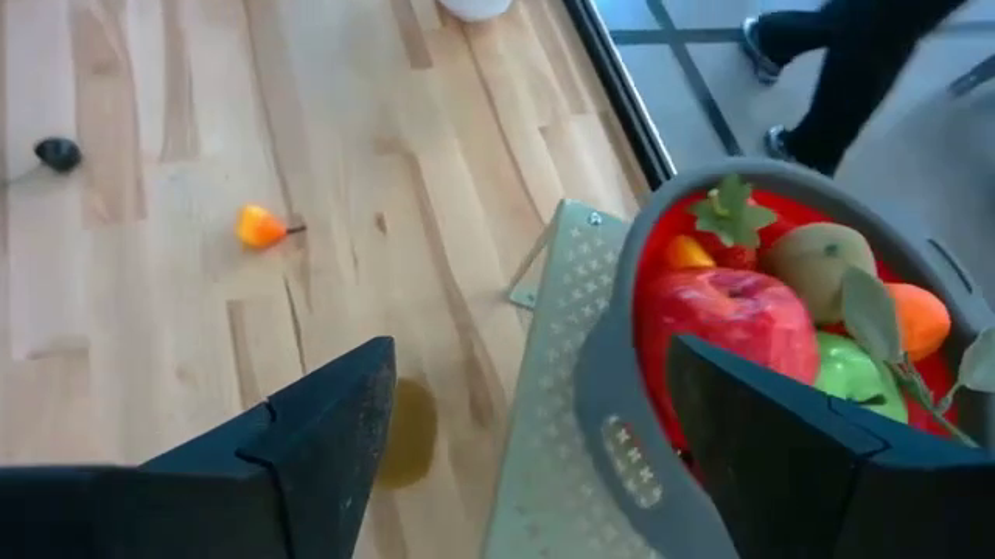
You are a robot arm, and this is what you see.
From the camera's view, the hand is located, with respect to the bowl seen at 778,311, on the left.
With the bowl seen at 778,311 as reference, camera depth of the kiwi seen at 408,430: farther.
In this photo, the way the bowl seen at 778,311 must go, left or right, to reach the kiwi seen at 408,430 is left.
